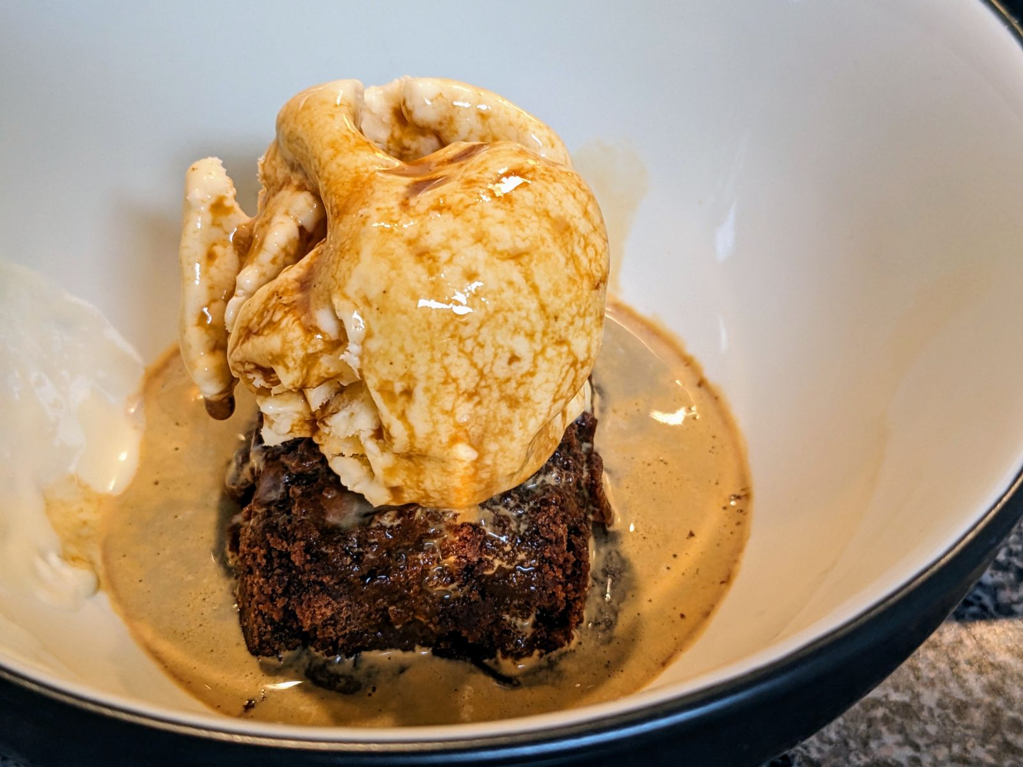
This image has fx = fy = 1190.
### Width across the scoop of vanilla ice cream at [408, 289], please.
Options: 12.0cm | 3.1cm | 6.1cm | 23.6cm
6.1cm

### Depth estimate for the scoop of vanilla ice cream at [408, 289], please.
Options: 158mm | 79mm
158mm

